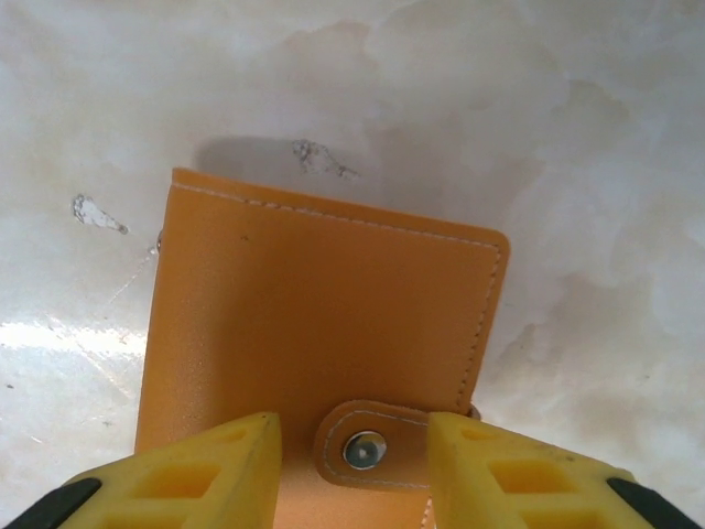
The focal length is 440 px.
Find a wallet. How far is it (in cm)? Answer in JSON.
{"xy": [338, 316], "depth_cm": 9.0}
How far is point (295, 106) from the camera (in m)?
0.097
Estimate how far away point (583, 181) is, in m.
0.112
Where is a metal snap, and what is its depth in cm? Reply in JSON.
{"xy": [366, 449], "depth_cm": 9.4}
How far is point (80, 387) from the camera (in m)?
0.107
